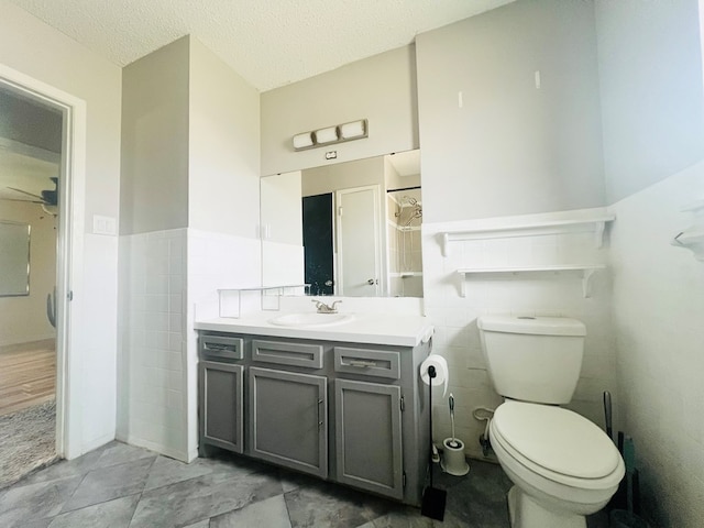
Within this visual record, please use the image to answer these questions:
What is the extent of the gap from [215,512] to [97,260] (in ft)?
5.34

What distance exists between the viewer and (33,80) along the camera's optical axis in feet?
5.16

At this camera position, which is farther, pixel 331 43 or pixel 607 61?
pixel 331 43

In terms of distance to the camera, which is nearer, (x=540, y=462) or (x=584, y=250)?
(x=540, y=462)

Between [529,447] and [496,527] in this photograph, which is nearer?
[529,447]

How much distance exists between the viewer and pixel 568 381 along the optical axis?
4.24 ft

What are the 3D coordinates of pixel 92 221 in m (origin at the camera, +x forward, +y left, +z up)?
(1.82, 1.65, 0.27)

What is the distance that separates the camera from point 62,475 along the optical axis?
154 cm

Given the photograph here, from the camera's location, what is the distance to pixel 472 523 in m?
1.20

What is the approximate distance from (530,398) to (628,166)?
1124 mm

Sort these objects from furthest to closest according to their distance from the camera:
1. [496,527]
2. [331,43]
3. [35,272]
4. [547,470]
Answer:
[35,272]
[331,43]
[496,527]
[547,470]

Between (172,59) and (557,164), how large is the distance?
7.78 ft

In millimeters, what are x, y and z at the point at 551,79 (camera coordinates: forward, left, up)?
(1512, -1060, 978)

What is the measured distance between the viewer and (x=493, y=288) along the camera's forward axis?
160 cm

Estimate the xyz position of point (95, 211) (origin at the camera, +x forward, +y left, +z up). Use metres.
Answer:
(1.84, 1.66, 0.34)

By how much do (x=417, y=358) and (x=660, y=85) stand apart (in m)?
1.39

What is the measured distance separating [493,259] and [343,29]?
1.63 meters

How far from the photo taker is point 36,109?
2154mm

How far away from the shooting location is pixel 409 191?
1836 millimetres

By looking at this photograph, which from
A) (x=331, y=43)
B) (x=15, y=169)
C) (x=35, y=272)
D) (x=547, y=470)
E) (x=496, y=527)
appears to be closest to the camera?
(x=547, y=470)

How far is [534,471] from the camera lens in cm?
91

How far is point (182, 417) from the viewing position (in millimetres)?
1665

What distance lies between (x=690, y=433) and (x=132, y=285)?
2.76 meters
